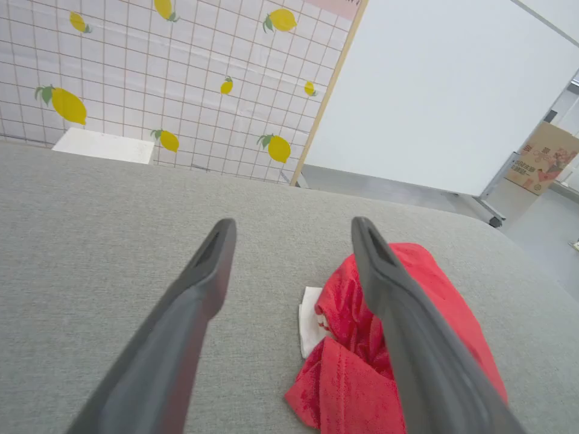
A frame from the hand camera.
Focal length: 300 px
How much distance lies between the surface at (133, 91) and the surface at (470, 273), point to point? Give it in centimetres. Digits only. 84.1
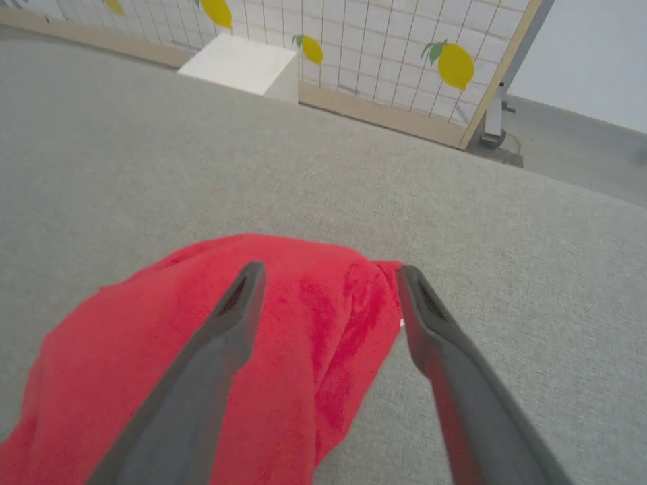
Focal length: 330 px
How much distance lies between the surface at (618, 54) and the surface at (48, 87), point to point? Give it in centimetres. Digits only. 105.0
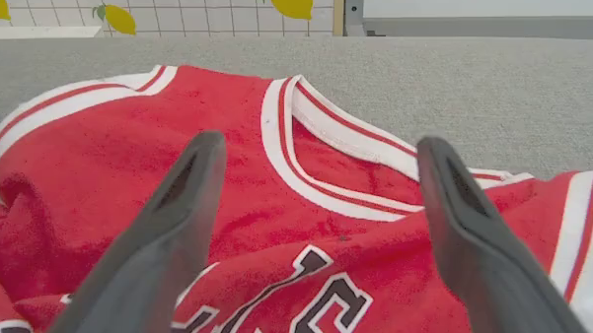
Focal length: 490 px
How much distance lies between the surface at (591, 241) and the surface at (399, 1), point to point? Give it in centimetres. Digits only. 92.8
